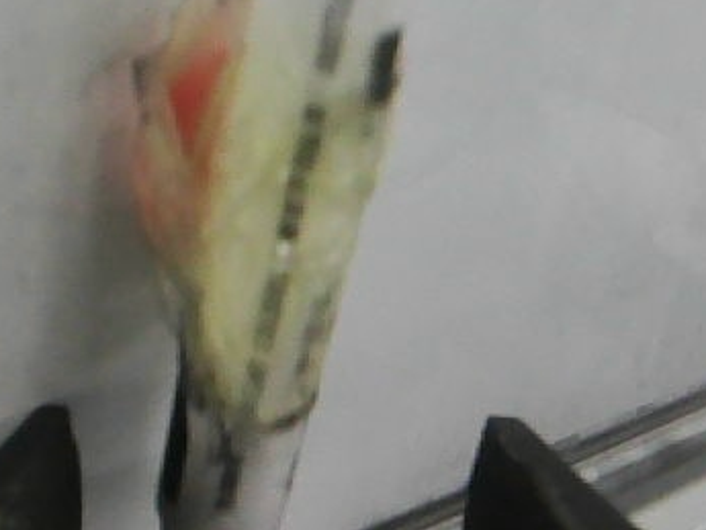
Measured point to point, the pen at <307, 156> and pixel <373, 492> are 10.1 cm apart.
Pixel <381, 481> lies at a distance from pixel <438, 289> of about 4.0 cm.
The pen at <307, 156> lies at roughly 8.7 cm from the camera.
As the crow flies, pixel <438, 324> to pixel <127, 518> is 5.5 cm.
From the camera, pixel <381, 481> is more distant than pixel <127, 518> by 3.6 cm.
